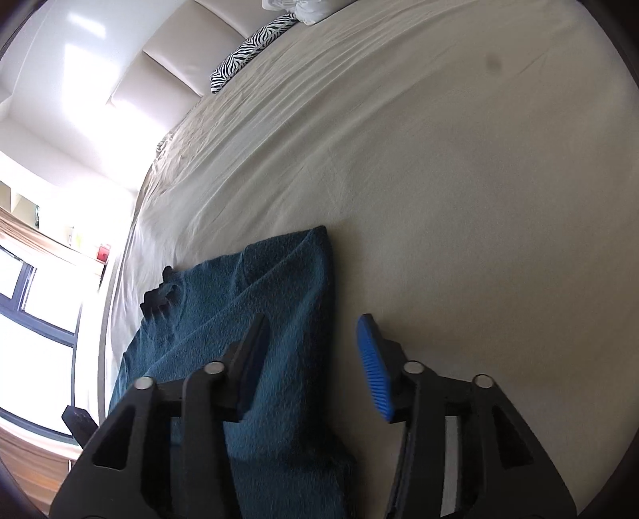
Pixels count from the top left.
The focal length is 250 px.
Q: Point <290, 189> vs point <523, 224>, which is nearer the lens?
A: point <523, 224>
Q: Need depth of point <411, 141> from the camera. Use cm.
A: 16.3 centimetres
Q: Could you estimate how far point <305, 109> is from the camera (cm)?
A: 27.7 centimetres
Q: I need to know which of point <243, 236> and point <260, 258> is farther from the camera.
A: point <243, 236>
Q: Please tell me the depth of point <399, 266> as seen from the camera. Use cm.
A: 13.9 centimetres
Q: How much is the distance from point <290, 189> to point <411, 141> (cm)?
A: 12.0 centimetres
